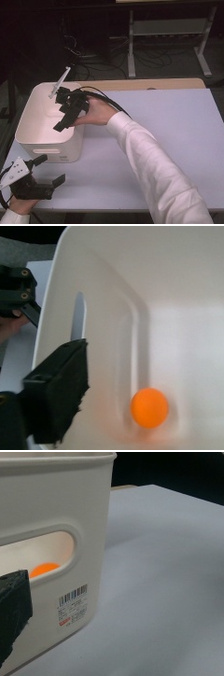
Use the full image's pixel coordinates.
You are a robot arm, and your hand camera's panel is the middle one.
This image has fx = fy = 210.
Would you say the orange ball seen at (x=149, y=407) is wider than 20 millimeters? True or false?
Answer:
True.
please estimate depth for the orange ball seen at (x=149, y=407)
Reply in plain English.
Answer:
Close to 214 millimeters.
